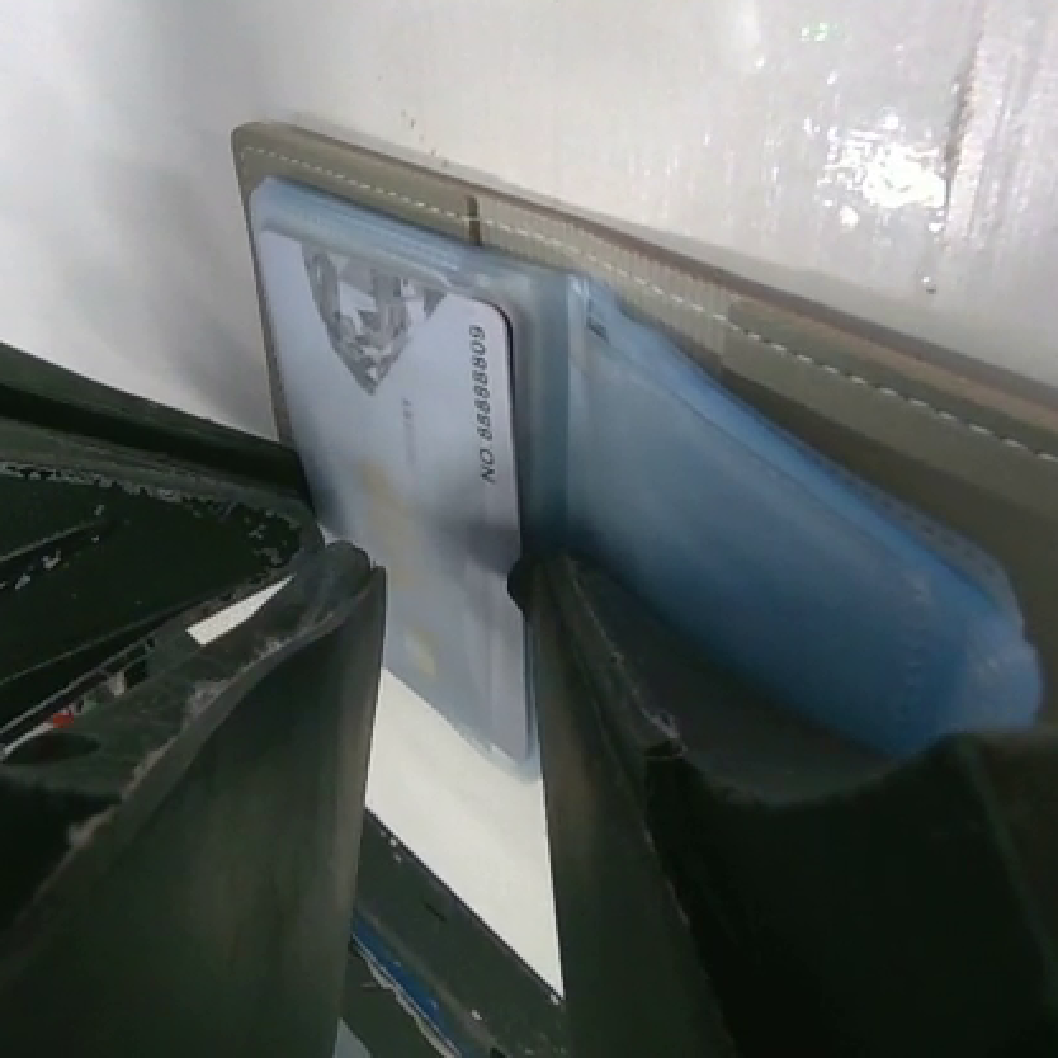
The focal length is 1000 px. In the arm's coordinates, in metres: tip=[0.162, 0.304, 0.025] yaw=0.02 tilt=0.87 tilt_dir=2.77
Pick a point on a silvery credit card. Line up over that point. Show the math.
Silvery credit card: pixel (397, 366)
Going straight down, the gripper lands at: (481, 552)
Gap right in the image ≈ -0.019 m
Gap up in the image ≈ 0.024 m
Image right, in the arm's axes = (cos(yaw), sin(yaw)) = (cos(0.02), sin(0.02)) = (1.000, 0.020)
Image up, in the arm's axes = (-sin(yaw), cos(yaw)) = (-0.020, 1.000)
Move = gap right × image right + gap up × image up = -0.019 × (1.000, 0.020) + 0.024 × (-0.020, 1.000) = (-0.019, 0.024) m
New position = tip + move = (0.162, 0.304) + (-0.019, 0.024) = (0.143, 0.328) m
Length of the move = √((-0.019)² + 0.024²) = 0.031 m
Lined up before moving (within 0.02 m)? 0.031 ≥ 0.02, so no
